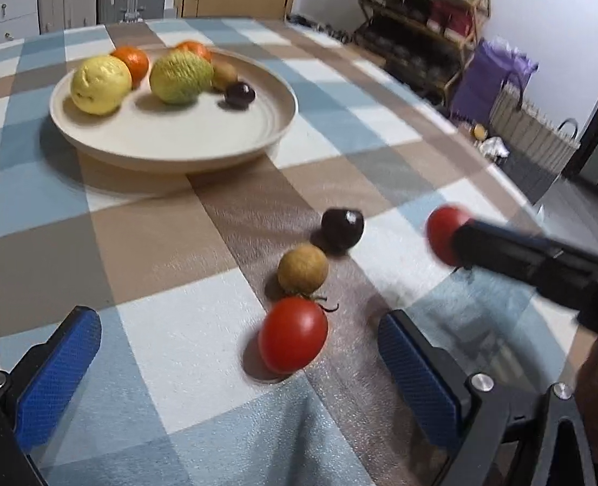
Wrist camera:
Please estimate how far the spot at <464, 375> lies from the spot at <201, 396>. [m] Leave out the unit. 0.102
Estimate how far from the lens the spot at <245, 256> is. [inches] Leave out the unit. 7.0
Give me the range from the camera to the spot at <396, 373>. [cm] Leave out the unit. 10.1
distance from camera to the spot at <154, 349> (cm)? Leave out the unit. 13.1
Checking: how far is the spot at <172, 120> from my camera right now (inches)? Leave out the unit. 9.2
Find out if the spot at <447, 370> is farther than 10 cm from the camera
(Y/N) N
